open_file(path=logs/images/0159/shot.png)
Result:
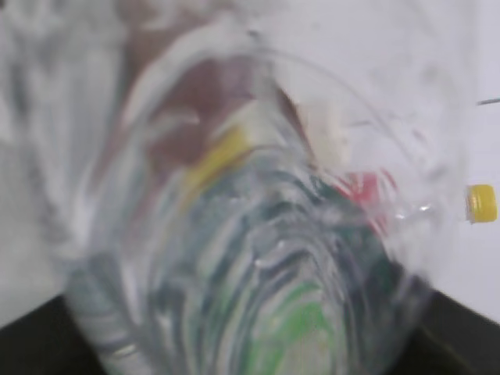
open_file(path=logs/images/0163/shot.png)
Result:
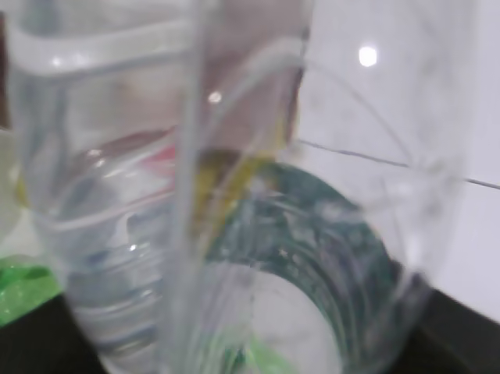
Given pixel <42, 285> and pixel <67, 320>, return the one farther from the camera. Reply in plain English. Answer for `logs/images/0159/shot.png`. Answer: Comparing pixel <42, 285> with pixel <67, 320>, the object at greater depth is pixel <42, 285>.
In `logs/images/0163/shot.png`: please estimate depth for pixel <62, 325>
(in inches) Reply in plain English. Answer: The range from the camera to pixel <62, 325> is 2.7 inches.
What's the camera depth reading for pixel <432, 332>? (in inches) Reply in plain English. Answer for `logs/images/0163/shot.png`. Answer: From where the picture was taken, pixel <432, 332> is about 2.6 inches away.
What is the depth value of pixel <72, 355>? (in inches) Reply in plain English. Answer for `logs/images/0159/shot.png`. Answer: The z-distance from the camera to pixel <72, 355> is 2.6 inches.
